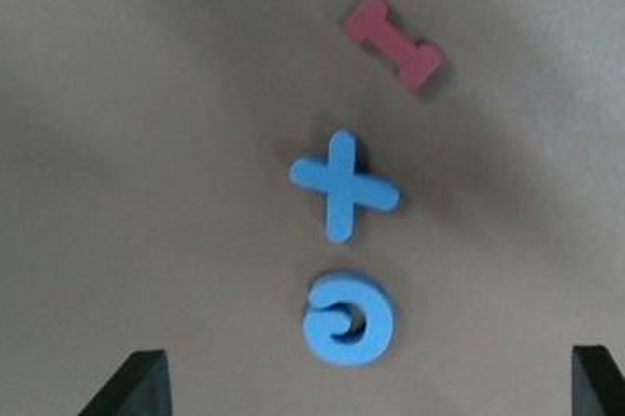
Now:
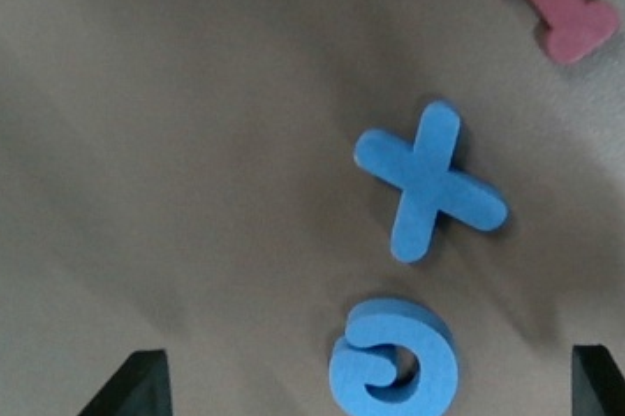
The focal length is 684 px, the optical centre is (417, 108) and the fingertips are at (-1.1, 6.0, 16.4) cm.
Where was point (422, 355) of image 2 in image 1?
[364, 306]
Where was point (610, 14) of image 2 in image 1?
[435, 52]
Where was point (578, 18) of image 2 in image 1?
[415, 58]
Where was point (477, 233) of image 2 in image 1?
[383, 213]
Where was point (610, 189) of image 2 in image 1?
[469, 165]
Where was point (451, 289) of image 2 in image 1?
[375, 254]
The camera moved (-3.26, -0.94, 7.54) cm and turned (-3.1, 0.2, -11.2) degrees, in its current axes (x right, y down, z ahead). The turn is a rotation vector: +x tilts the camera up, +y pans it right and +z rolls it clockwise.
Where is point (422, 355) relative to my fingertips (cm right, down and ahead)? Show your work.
In image 1: (364, 306)
Lens distortion: small
Corrected for the turn = (364, 306) rotated by (3.1, -0.2, 11.2) degrees = (329, 253)
Shift in y = 253 - 355 = -102 px
Pixels from centre = 253 - 108 = 145 px
Depth = (focal length * move down - pixels from centre * move ahead) / shift = (684 * (-0.94) - 145 * 7.54) / (-102) = (-642.96 - 1093.3) / (-102) = -1736.26 / (-102) = 17.0 cm
Right of the camera = (x - centre x) * depth / focal length = (422 - 417) * 17.0 / 684 = 0.1 cm
Down from the camera = (y - centre y) * depth / focal length = (355 - 108) * 17.0 / 684 = 6.1 cm
Offset = (right, down, depth) - fingertips = (0.1, 6.1, 17.0) - (-1.1, 6.0, 16.4) = (1.2, 0.1, 0.6) cm
Between the fingers? maybe
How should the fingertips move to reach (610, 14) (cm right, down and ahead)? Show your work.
In image 1: (435, 52)
Lens distortion: small
Corrected for the turn = (435, 52) rotated by (3.1, -0.2, 11.2) degrees = (447, 19)
Shift in x = 447 - 610 = -163 px
Pixels from centre = 447 - 417 = 30 px
Depth = (focal length * move right - pixels from centre * move ahead) / shift = (684 * (-3.26) - 30 * 7.54) / (-163) = (-2229.84 - 226.2) / (-163) = -2456.04 / (-163) = 15.1 cm
Right of the camera = (x - centre x) * depth / focal length = (610 - 417) * 15.1 / 684 = 4.3 cm
Down from the camera = (y - centre y) * depth / focal length = (14 - 108) * 15.1 / 684 = -2.1 cm
Offset = (right, down, depth) - fingertips = (4.3, -2.1, 15.1) - (-1.1, 6.0, 16.4) = (5.4, -8.1, -1.3) cm
Between the fingers? no
